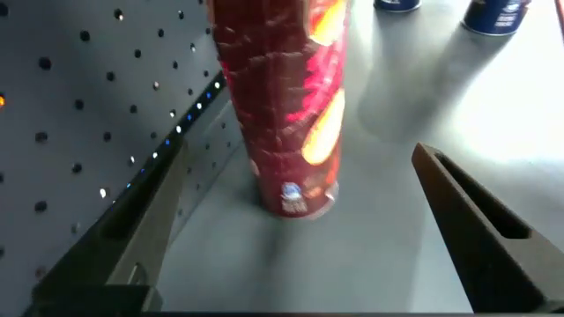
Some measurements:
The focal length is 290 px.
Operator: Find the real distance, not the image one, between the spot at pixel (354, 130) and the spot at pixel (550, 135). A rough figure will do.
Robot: 7 inches
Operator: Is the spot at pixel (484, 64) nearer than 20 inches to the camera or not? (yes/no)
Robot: yes
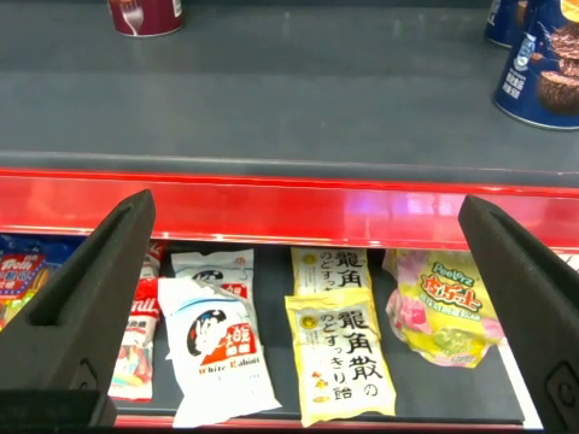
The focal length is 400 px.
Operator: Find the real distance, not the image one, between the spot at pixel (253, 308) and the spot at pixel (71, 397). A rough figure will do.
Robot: 18 inches
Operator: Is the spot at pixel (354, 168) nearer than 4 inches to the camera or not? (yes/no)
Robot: no
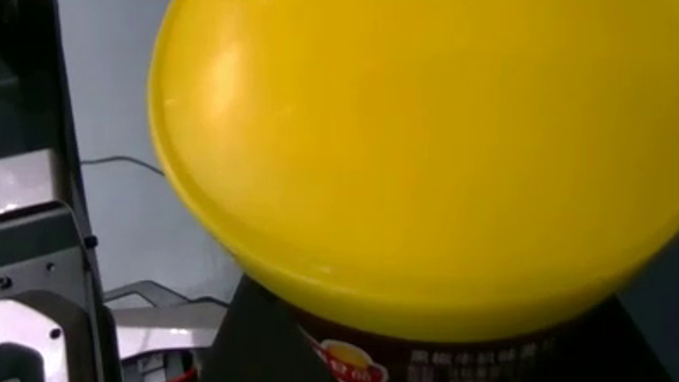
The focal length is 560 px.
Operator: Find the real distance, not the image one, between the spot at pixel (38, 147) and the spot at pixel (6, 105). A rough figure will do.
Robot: 2 inches
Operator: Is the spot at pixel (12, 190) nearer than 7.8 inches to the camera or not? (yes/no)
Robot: no
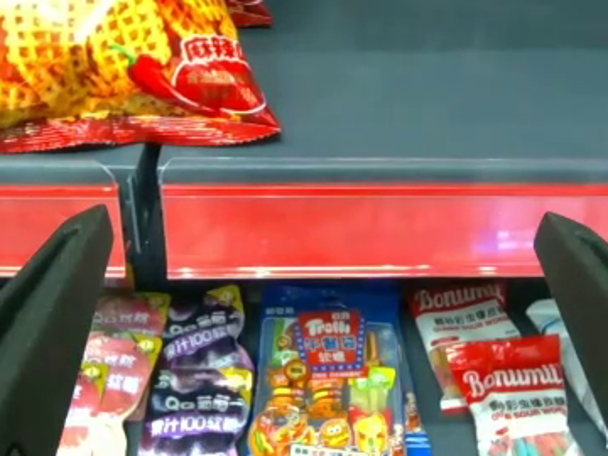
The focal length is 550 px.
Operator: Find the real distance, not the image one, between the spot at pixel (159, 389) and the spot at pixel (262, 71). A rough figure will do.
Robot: 13 inches
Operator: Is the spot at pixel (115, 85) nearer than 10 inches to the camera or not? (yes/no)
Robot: yes
